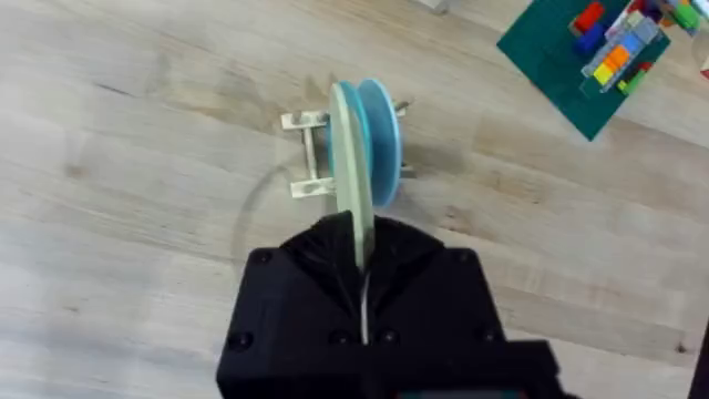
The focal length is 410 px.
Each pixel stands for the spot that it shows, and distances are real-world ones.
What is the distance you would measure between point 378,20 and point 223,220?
260mm

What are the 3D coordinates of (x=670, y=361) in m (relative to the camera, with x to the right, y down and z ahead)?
(0.394, 0.213, 0.511)

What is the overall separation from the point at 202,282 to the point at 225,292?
25mm

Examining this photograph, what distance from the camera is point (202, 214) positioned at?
0.399m

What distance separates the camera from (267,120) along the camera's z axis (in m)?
0.407

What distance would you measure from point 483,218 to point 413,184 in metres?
0.091

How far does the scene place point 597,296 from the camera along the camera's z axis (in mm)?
487

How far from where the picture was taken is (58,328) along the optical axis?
0.379m

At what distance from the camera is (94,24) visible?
371mm

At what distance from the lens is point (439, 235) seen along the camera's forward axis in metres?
0.448

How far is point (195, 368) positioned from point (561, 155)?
18.05 inches

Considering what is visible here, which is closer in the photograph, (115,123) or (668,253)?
(115,123)

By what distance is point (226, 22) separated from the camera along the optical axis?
396 mm

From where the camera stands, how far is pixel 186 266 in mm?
398

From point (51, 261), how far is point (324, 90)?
1.000 feet

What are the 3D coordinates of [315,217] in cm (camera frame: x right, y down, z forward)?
(-4.6, 2.5, 41.9)

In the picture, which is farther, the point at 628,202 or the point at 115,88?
the point at 628,202

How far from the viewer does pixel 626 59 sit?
15.69 inches

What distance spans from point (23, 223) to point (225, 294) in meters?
0.192

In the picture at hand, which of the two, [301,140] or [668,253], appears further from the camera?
[668,253]

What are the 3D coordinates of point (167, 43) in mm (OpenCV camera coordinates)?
(-183, -143, 387)
